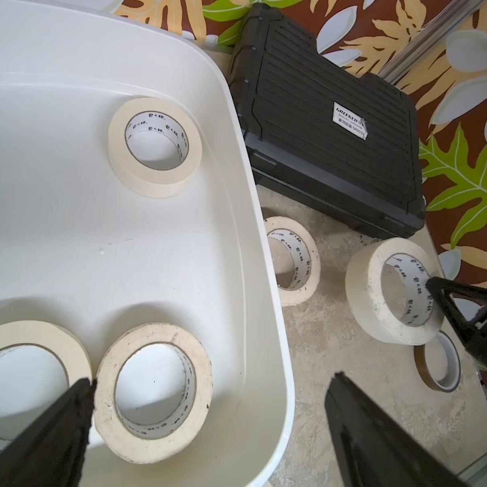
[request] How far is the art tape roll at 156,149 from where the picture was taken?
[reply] 38.0 centimeters.
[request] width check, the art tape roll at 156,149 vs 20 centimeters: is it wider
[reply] No.
